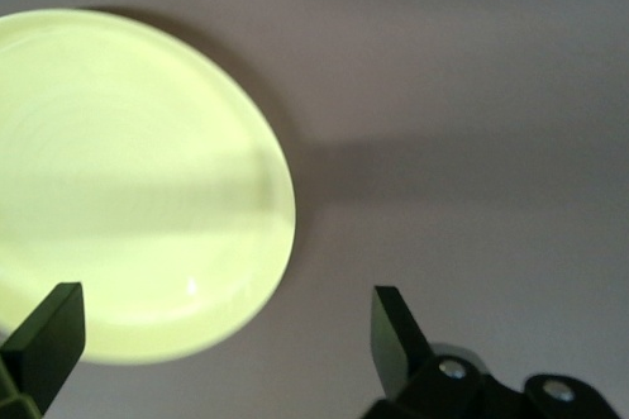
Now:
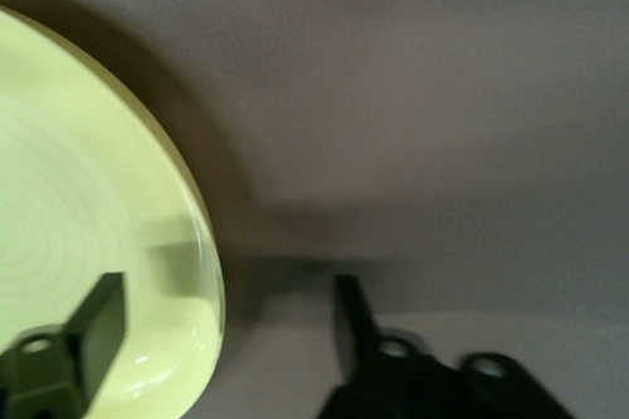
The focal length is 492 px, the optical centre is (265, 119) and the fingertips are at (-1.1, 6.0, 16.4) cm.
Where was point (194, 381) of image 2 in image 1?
[267, 280]
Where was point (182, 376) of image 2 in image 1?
[256, 279]
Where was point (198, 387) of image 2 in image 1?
[270, 283]
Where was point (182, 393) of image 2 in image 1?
[256, 290]
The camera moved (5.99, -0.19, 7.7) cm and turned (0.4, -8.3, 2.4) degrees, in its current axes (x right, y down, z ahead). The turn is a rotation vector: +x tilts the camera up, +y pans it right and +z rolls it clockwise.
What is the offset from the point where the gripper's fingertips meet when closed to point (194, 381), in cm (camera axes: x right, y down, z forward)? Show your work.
Same point in image 1: (267, 280)
Lens distortion: small
With the camera's turn undone = (267, 280) rotated by (-0.4, 8.3, -2.4) degrees = (346, 284)
Shift in x = 346 - 194 = 152 px
Pixels from centre = 346 - 265 = 81 px
Depth = (focal length * move right - pixels from centre * move ahead) / shift = (492 * 5.99 - 81 * 7.7) / 152 = (2947.08 - 623.7) / 152 = 2323.38 / 152 = 15.3 cm
Right of the camera = (x - centre x) * depth / focal length = (194 - 265) * 15.3 / 492 = -2.2 cm
Down from the camera = (y - centre y) * depth / focal length = (381 - 119) * 15.3 / 492 = 8.1 cm
Offset = (right, down, depth) - fingertips = (-2.2, 8.1, 15.3) - (-1.1, 6.0, 16.4) = (-1.1, 2.1, -1.1) cm
If I closed now, would that point be between the fingertips? no
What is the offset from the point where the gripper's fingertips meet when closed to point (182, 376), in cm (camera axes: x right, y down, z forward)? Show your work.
Same point in image 1: (256, 279)
Lens distortion: small
With the camera's turn undone = (256, 279) rotated by (-0.4, 8.3, -2.4) degrees = (335, 283)
Shift in x = 335 - 182 = 153 px
Pixels from centre = 335 - 265 = 70 px
Depth = (focal length * move right - pixels from centre * move ahead) / shift = (492 * 5.99 - 70 * 7.7) / 153 = (2947.08 - 539) / 153 = 2408.08 / 153 = 15.7 cm
Right of the camera = (x - centre x) * depth / focal length = (182 - 265) * 15.7 / 492 = -2.6 cm
Down from the camera = (y - centre y) * depth / focal length = (376 - 119) * 15.7 / 492 = 8.2 cm
Offset = (right, down, depth) - fingertips = (-2.6, 8.2, 15.7) - (-1.1, 6.0, 16.4) = (-1.5, 2.2, -0.7) cm
If I closed now, would that point be between the fingertips? no
